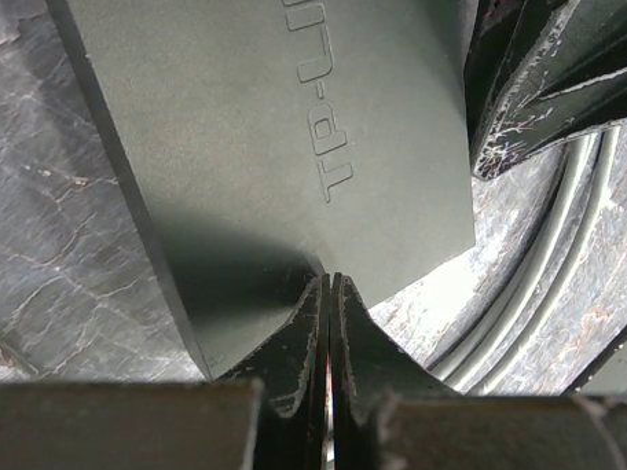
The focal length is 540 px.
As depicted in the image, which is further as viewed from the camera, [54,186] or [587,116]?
[587,116]

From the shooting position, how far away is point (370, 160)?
0.15 meters

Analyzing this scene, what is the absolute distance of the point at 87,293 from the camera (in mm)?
145

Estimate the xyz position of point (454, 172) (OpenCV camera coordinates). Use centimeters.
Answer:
(4.5, -2.0, 17.0)

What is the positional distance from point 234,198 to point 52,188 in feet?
0.14

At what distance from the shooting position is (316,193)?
14.4 centimetres

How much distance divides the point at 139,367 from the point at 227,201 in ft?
0.21

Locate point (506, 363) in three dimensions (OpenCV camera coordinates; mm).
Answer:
(91, 61, 251)

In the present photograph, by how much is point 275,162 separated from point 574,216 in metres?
0.18

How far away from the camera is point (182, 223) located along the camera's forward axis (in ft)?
0.41

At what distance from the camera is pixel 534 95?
0.15 m

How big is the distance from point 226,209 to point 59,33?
0.174 ft

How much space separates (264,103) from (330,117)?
1.9 centimetres

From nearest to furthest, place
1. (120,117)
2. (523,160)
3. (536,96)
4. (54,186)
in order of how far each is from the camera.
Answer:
(120,117), (54,186), (536,96), (523,160)

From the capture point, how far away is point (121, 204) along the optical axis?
0.466ft

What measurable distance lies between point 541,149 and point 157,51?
0.408 feet

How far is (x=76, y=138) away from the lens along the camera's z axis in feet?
0.43

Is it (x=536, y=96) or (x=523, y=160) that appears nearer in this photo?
(x=536, y=96)

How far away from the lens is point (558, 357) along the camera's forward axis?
11.75 inches

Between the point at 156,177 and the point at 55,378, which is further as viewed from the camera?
the point at 55,378

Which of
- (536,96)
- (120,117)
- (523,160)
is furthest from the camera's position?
(523,160)

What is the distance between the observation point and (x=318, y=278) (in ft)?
0.49

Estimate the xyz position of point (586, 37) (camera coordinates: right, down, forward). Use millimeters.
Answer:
(71, -52, 136)
